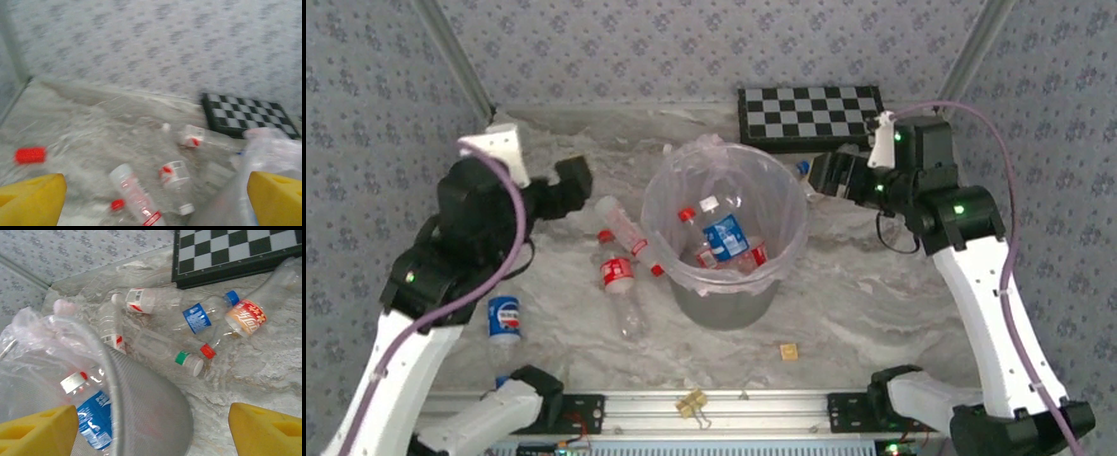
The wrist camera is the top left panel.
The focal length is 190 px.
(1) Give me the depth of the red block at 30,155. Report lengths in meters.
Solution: Approx. 0.44 m.
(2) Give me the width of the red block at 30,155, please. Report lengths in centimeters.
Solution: Approx. 4 cm.
